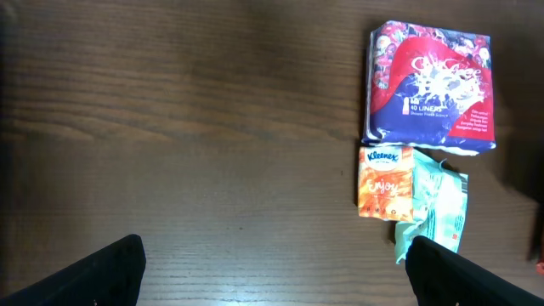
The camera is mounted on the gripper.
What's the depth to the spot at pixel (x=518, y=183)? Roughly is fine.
Around 34 centimetres
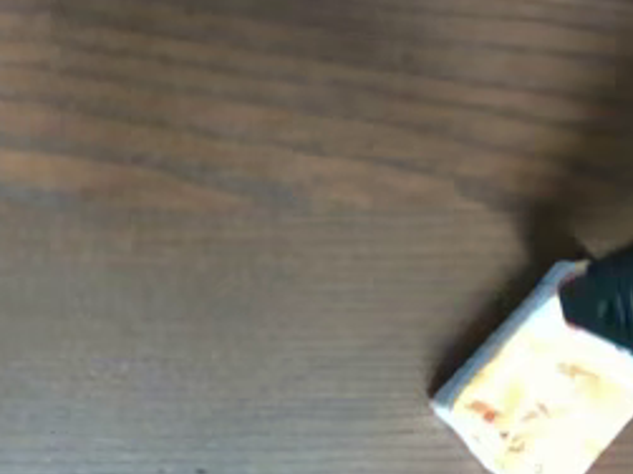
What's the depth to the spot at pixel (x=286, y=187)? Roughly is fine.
Around 30 centimetres
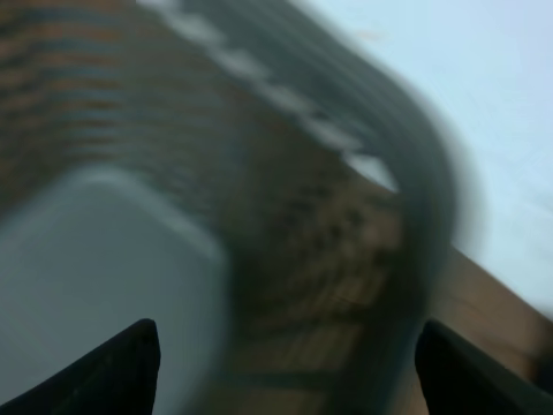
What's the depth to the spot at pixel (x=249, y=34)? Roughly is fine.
Around 22 centimetres
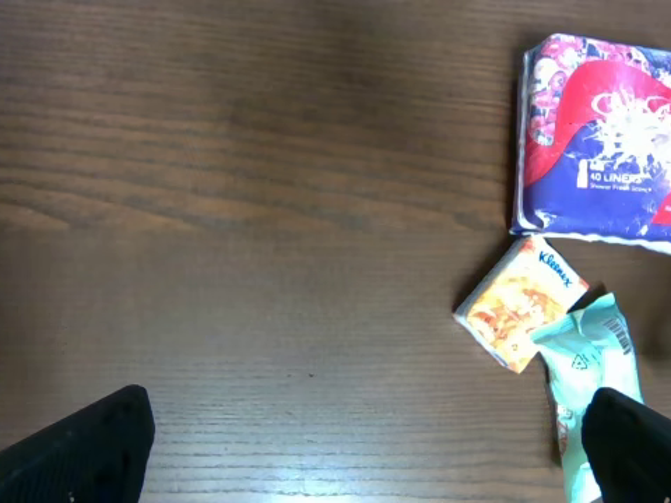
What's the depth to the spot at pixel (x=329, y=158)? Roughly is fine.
Around 30 centimetres
